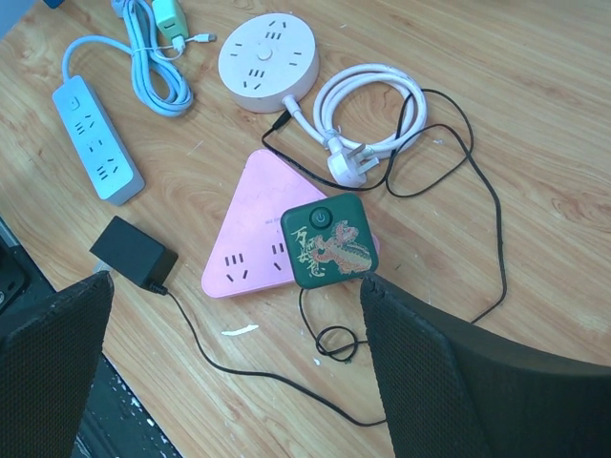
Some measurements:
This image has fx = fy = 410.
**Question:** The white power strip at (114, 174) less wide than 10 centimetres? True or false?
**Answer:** true

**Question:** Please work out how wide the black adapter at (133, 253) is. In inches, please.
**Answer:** 1.7 inches

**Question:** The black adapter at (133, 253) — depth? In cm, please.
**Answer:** 38.4 centimetres

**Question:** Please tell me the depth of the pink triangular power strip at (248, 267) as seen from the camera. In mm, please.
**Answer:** 345 millimetres

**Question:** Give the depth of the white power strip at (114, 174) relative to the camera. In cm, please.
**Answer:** 42.3 centimetres

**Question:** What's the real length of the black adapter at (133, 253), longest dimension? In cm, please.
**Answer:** 7.8 centimetres

